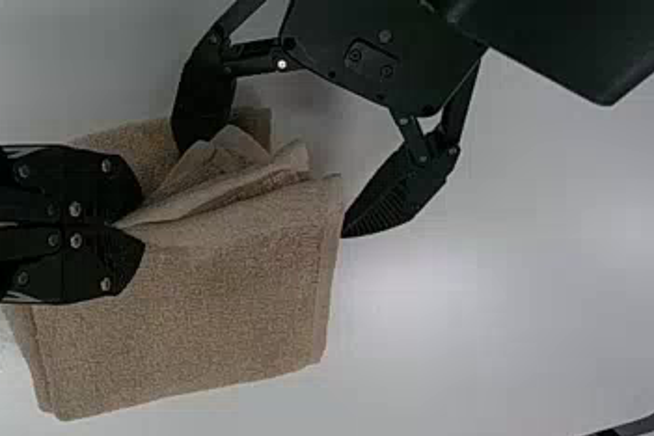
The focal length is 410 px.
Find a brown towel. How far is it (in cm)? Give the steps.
Pixel: (213, 323)
Edge pixels: (146, 124), (202, 388)
Size in the image = sqrt((202 - 146)^2 + (388 - 124)^2) = 270 px
Actual size ≈ 17.4 cm
Depth = focal length * actual size / size in the image = 410 * 17.4 / 270 = 26.4 cm
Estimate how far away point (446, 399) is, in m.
0.428
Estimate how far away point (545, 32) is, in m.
0.108
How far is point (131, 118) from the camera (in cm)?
24.3
